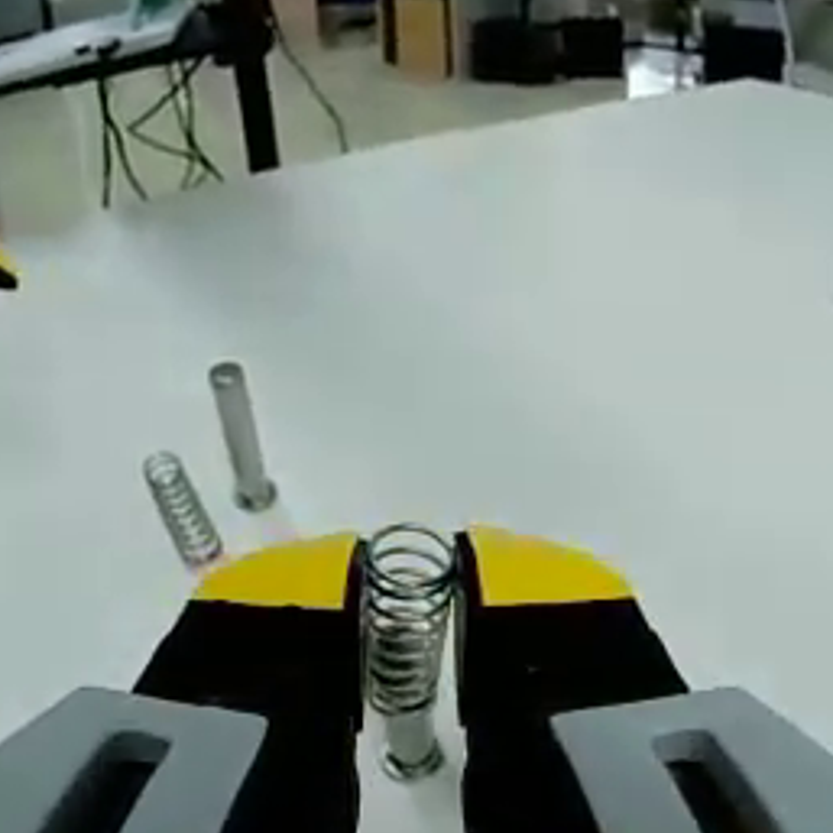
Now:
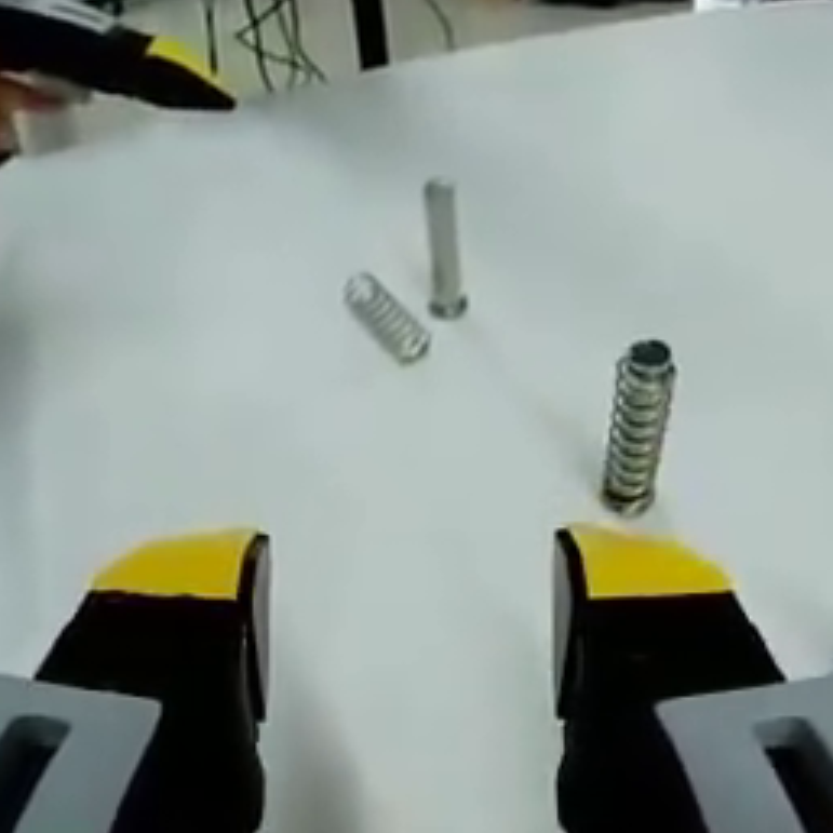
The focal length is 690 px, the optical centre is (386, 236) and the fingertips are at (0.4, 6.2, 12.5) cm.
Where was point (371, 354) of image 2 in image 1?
[168, 544]
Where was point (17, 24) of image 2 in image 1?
out of view
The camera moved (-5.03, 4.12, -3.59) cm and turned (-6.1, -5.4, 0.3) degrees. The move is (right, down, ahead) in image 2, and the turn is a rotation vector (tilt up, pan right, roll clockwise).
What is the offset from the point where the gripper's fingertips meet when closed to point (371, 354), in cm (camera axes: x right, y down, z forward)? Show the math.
Same point in image 1: (168, 544)
Lens distortion: too large to triangulate
Depth ≈ 27.2 cm
Right of the camera = (x − centre x) × depth / focal length = (371 − 386) × 27.2 / 690 = -0.6 cm
Down from the camera = (y − centre y) × depth / focal length = (354 − 236) × 27.2 / 690 = 4.7 cm
Offset = (right, down, depth) − fingertips = (-0.6, 4.7, 27.2) − (0.4, 6.2, 12.5) = (-1.0, -1.5, 14.7) cm
Would the fingertips close on that exact spot? no
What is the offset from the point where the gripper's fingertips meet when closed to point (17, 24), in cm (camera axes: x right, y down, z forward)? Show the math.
Same point in image 1: out of view, so can't triangulate
Depth ≈ 24.3 cm
Right of the camera ≈ -15.0 cm
Down from the camera ≈ -8.7 cm
Offset = (right, down, depth) − fingertips = (-15.0, -8.7, 24.3) − (0.4, 6.2, 12.5) = (-15.4, -14.9, 11.8) cm
Would the fingertips close on that exact spot? no
